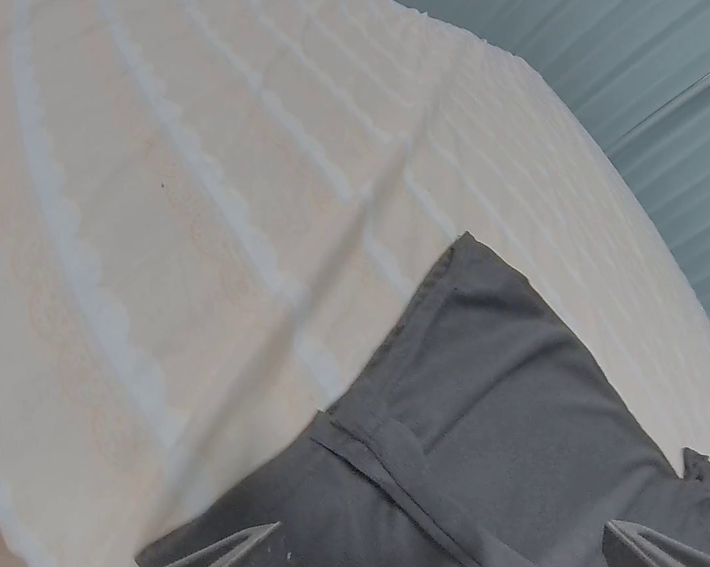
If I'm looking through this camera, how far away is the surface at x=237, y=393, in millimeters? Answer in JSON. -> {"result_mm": 136}
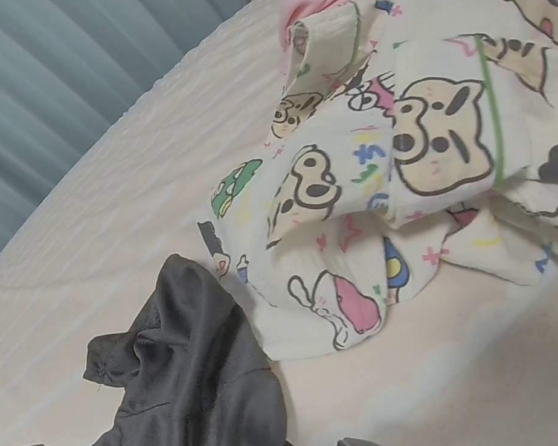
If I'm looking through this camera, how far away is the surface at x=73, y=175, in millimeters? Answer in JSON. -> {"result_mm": 778}
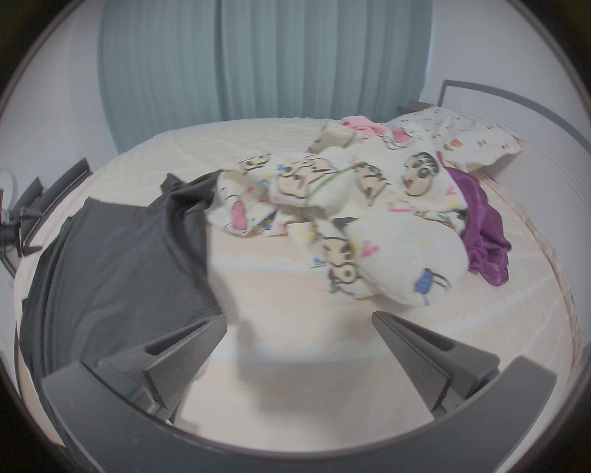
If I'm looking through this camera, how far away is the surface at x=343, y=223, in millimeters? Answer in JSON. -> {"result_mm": 119}
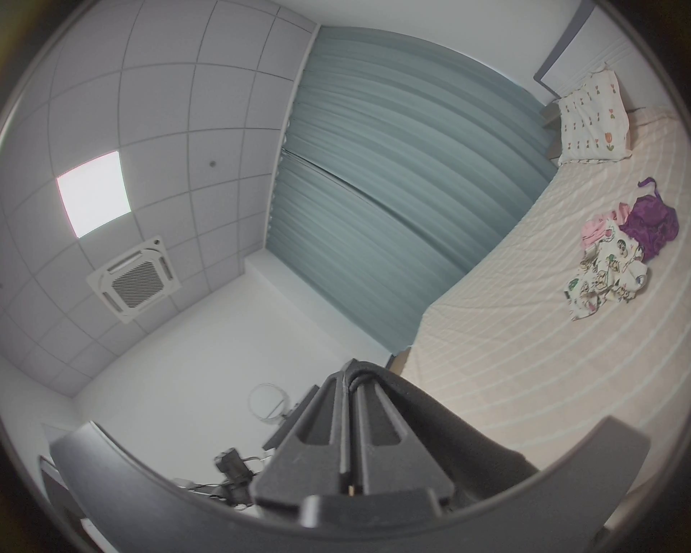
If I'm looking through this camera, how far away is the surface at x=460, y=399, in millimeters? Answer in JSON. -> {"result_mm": 562}
